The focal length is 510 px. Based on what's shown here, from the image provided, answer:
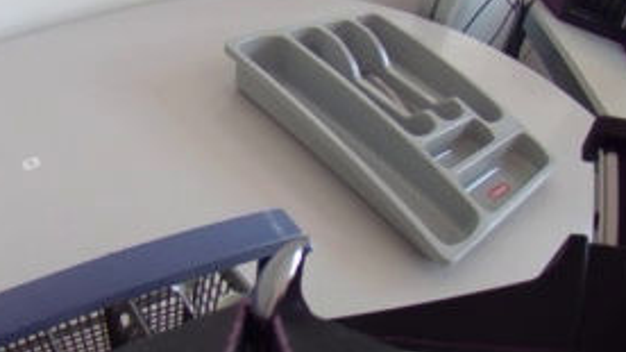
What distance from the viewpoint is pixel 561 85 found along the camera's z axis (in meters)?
1.115

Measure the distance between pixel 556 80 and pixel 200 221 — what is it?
3.291ft

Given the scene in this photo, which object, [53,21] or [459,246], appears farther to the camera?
[53,21]

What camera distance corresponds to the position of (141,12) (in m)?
0.727

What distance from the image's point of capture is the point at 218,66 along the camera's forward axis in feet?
2.163

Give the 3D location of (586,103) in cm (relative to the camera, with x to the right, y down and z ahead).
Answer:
(57.7, -15.0, 96.6)

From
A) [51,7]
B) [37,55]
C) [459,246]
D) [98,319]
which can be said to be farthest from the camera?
[51,7]

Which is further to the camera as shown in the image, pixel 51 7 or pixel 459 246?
pixel 51 7

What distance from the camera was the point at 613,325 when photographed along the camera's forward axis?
11.4 centimetres

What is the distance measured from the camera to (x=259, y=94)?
23.24 inches

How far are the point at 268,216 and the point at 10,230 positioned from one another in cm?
32.0

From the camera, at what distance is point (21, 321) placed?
13.9 cm

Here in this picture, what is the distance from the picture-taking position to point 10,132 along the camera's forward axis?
48.7 cm

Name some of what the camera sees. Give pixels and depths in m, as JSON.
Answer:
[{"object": "blue handle", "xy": [73, 298], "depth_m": 0.150}, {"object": "grey organizer", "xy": [391, 126], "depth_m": 0.563}]

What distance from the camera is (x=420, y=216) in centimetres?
53.5

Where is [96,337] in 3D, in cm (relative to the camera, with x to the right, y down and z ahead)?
(-14.3, 10.9, 31.1)

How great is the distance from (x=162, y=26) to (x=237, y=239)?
1.980 feet

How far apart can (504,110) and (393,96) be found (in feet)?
0.506
